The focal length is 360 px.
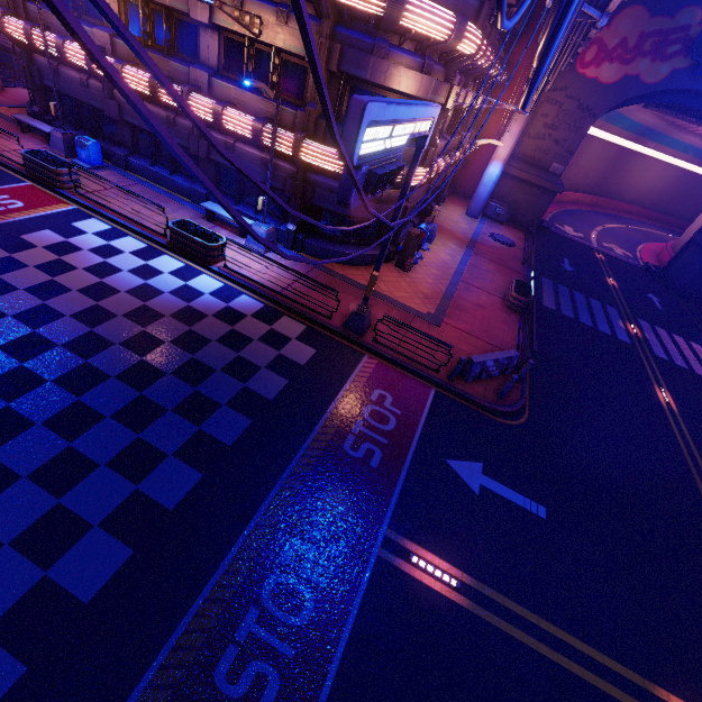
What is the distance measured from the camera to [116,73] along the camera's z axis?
35.0 inches

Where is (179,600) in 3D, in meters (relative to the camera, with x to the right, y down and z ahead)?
(-3.01, 4.37, 6.31)

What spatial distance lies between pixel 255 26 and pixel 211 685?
59.6 ft

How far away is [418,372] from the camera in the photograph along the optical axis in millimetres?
12585

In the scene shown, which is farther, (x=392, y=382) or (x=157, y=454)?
(x=392, y=382)

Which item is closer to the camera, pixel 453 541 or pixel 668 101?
pixel 453 541

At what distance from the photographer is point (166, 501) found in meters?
7.44

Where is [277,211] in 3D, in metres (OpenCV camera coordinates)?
(-3.46, -6.61, 17.00)

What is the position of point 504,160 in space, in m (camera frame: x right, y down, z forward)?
(11.64, -14.44, 27.15)

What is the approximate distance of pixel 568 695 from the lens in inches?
270

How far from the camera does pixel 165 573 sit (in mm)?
6540

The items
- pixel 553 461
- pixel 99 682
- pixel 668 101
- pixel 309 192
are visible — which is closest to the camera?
pixel 99 682

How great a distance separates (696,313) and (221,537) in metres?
35.1

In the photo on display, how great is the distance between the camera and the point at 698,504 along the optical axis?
38.5ft

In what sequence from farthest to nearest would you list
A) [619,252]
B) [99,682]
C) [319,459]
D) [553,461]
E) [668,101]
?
[619,252], [668,101], [553,461], [319,459], [99,682]

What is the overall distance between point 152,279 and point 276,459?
8339 millimetres

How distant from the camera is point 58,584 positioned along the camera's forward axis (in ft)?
19.8

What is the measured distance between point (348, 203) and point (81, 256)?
11283 millimetres

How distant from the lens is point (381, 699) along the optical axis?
608 centimetres

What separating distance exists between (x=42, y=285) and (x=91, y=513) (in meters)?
7.96

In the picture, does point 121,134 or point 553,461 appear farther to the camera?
point 121,134

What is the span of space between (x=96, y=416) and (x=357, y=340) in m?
7.93

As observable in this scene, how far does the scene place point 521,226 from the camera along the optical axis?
3158 cm
